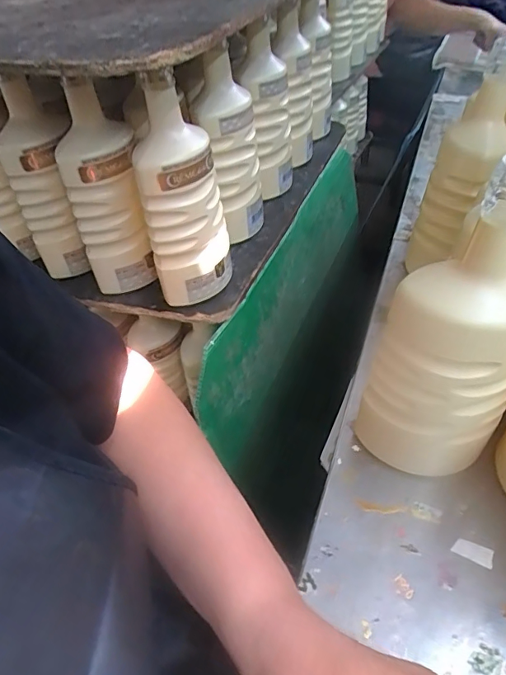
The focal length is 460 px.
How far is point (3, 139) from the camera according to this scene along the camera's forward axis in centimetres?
48.1

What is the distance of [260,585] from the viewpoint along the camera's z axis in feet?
0.825

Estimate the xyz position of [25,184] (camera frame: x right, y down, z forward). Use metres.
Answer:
(-0.247, -0.166, 0.504)

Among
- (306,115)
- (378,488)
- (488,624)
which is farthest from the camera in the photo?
(306,115)

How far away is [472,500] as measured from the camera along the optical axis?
37.9 centimetres

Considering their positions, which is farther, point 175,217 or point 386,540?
point 175,217

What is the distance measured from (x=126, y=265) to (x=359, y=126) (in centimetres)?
84.3

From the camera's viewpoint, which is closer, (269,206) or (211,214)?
(211,214)

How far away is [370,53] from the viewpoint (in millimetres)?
868

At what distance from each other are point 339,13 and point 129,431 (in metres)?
0.758

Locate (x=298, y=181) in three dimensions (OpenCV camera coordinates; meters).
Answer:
(0.070, -0.238, 0.709)

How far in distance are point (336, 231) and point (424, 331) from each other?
493 mm

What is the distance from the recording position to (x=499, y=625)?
0.315 metres

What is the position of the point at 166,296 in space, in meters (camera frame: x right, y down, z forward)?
(-0.098, -0.047, 0.530)

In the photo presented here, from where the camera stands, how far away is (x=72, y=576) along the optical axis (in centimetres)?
20.5

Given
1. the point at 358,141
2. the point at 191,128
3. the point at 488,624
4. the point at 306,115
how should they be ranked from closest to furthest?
the point at 488,624, the point at 191,128, the point at 306,115, the point at 358,141

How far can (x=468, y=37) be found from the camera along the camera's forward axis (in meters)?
0.714

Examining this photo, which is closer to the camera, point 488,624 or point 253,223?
point 488,624

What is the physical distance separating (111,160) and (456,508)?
44.6 cm

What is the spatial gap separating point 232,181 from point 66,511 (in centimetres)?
44.0

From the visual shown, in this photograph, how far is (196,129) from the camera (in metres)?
0.448

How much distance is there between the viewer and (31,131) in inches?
18.80

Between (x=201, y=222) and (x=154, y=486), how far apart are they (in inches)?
11.22
